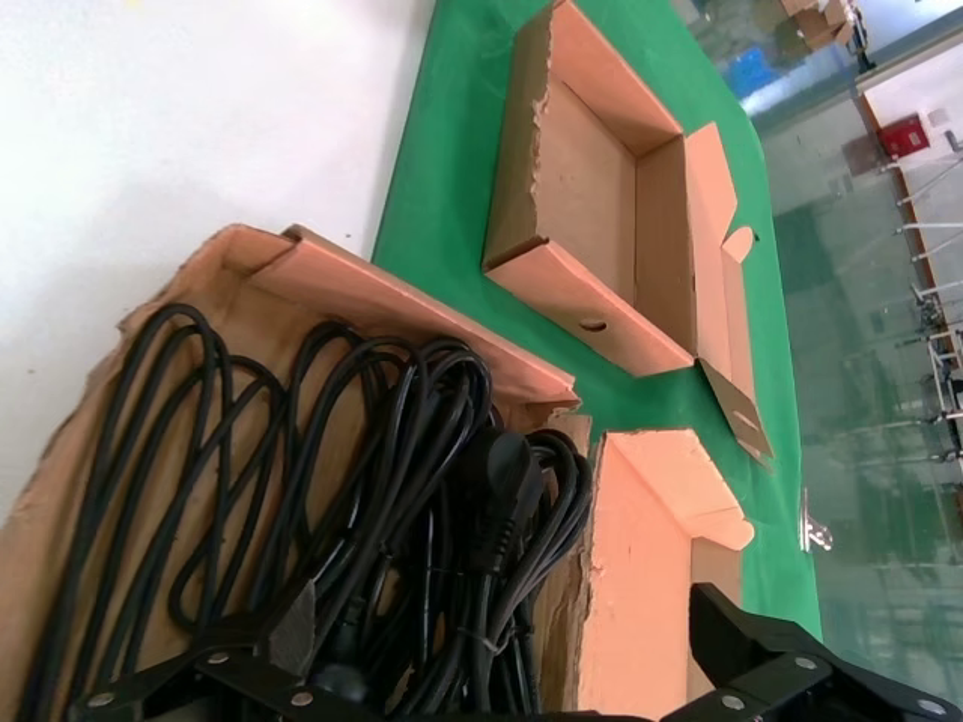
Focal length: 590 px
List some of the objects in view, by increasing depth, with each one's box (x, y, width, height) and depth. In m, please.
- black power cable: [17, 304, 574, 418]; 0.261 m
- open cardboard box: [0, 226, 751, 493]; 0.264 m
- open cardboard box: [485, 0, 287, 459]; 0.504 m
- red box: [879, 114, 51, 45]; 4.925 m

